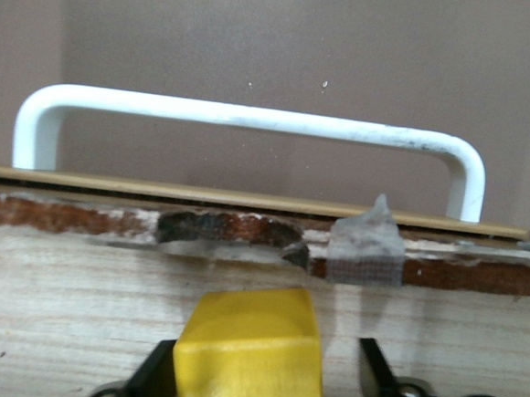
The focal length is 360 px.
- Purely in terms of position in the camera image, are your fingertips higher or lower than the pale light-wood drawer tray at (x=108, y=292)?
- Lower.
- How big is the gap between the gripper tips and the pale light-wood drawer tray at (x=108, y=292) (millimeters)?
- roughly 76 mm
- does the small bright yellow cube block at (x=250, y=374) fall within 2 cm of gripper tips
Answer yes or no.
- No.
